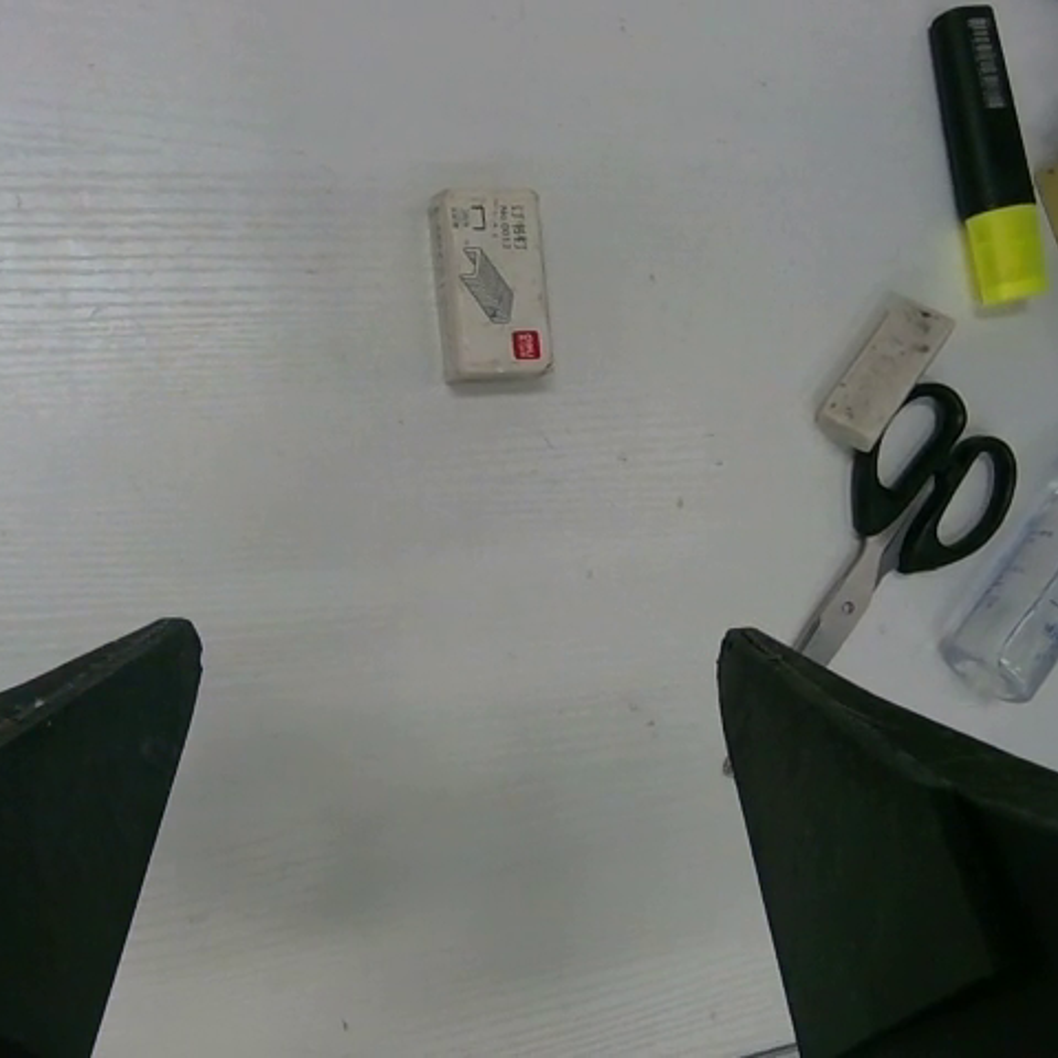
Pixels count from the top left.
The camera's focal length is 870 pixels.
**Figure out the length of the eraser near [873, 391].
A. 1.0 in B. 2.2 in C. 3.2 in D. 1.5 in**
B

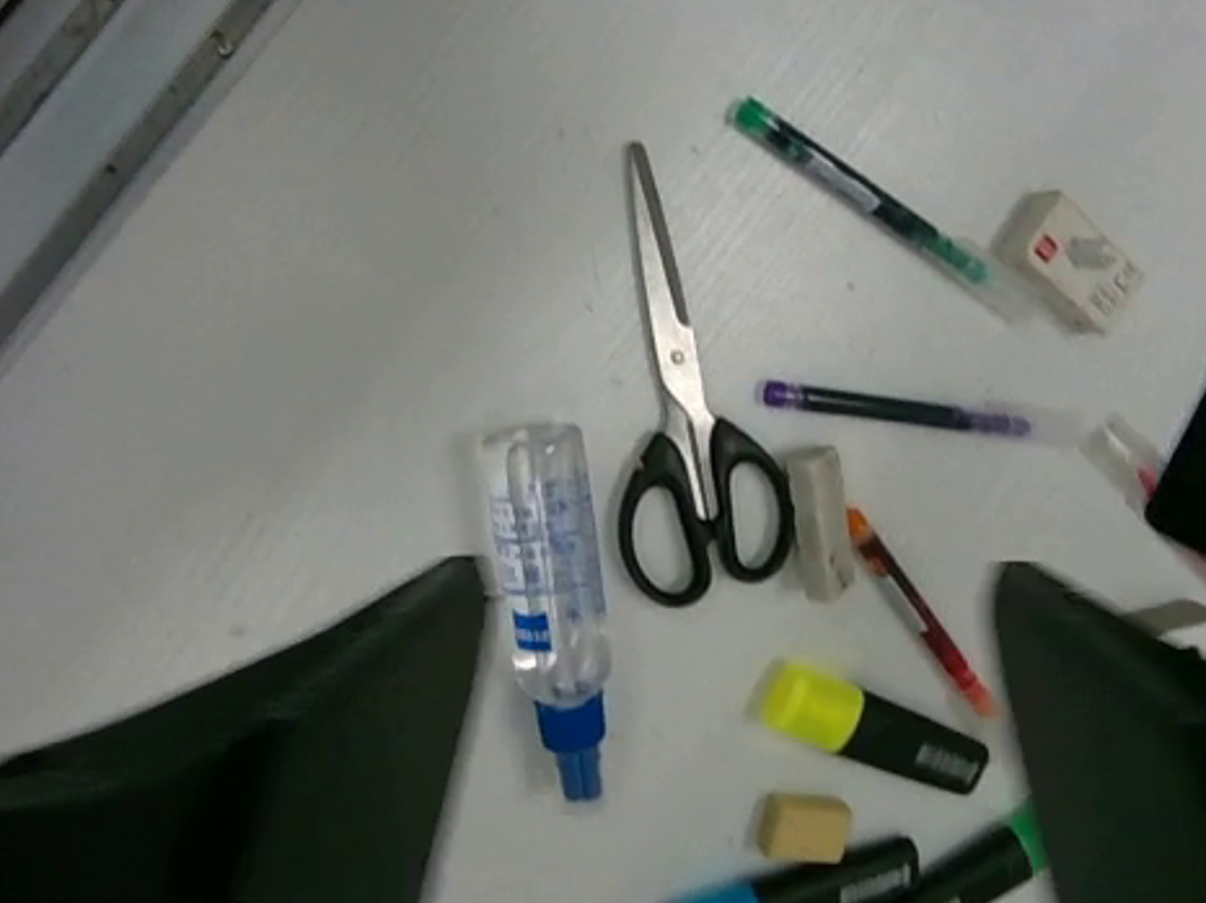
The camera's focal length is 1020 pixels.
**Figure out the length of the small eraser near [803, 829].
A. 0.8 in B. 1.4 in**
B

